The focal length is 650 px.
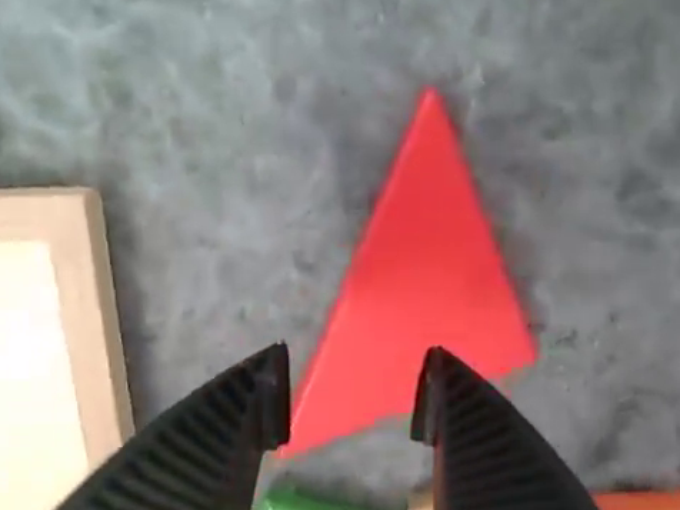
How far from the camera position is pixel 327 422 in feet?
0.54

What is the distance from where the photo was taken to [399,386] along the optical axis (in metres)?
0.16

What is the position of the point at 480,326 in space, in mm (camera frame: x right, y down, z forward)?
(34, 17, 156)

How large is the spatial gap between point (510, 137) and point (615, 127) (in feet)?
0.07

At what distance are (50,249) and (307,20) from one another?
0.248 feet

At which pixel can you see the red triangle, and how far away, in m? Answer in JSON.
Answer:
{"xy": [422, 280], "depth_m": 0.152}

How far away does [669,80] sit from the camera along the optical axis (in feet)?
0.46

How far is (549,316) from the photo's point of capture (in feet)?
0.51

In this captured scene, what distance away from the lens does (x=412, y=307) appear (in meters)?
0.15

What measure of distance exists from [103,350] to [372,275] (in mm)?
65

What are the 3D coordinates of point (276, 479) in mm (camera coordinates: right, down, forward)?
(-17, 59, 171)

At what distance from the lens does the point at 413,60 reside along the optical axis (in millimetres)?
139

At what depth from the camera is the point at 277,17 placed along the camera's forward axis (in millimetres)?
137

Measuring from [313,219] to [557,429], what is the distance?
81 mm

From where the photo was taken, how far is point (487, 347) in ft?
0.52
